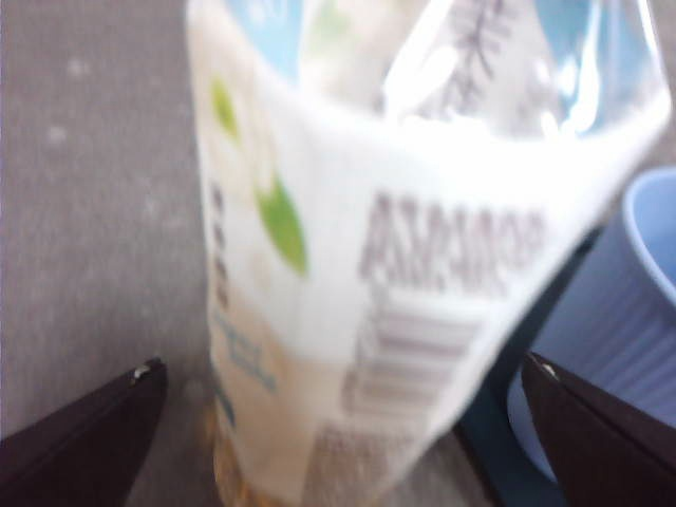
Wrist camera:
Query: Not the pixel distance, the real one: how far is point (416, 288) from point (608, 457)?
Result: 55 mm
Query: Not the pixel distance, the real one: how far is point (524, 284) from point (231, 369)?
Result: 59 mm
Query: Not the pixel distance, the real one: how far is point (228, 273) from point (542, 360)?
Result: 78 mm
